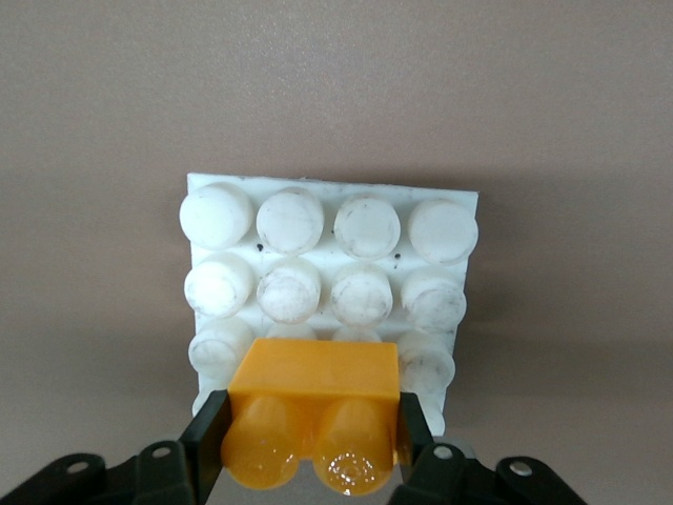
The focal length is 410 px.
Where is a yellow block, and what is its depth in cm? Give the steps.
Position in the image: (319, 400)
Edges: (233, 410), (395, 420)
Span in the image = sqrt((395 - 233)^2 + (420 - 410)^2) = 162 px
True span: about 5.8 cm
Depth = focal length * true span / span in the image = 410 * 5.8 / 162 = 14.7 cm
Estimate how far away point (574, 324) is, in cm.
19.9
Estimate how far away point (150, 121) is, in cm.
17.6
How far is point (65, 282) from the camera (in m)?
0.199
